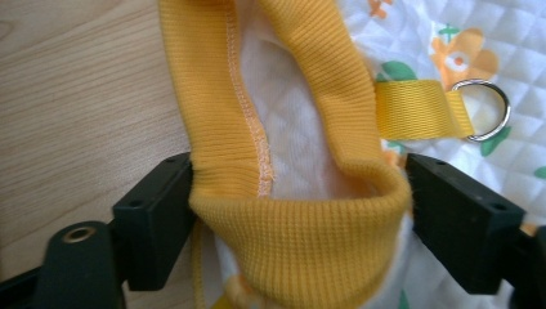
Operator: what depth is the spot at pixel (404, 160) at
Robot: It's 3.5 in away.
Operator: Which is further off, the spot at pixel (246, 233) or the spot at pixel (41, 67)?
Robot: The more distant is the spot at pixel (41, 67).
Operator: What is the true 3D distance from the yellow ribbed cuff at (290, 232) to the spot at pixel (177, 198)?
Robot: Approximately 1.3 in.
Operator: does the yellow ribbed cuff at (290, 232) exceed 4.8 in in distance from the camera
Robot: No.
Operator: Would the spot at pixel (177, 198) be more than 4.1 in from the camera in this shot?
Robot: No.
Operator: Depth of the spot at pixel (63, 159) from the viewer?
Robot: I'd say 4.2 in.
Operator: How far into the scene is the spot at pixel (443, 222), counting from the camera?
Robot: 2.9 in from the camera.
